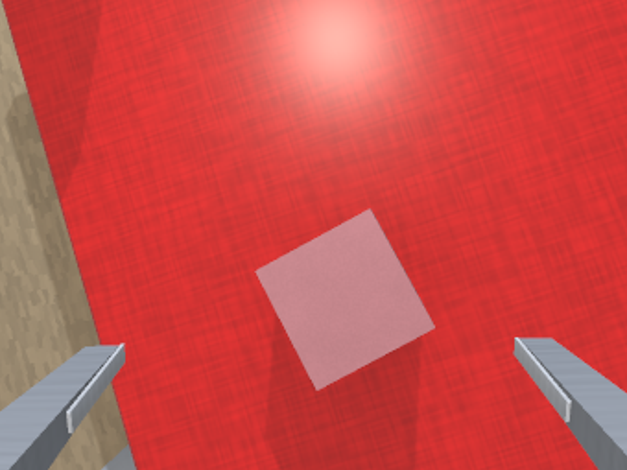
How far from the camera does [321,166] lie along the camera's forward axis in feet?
0.57

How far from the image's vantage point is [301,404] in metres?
0.18

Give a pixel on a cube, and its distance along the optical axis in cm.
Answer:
(343, 299), 13.8 cm

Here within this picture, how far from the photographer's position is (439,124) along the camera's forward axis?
16.7 centimetres

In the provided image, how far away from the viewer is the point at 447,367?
171 mm

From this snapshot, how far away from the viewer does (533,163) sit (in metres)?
0.16

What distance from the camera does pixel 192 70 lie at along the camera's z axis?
0.582 feet

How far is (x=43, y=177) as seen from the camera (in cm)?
93.0
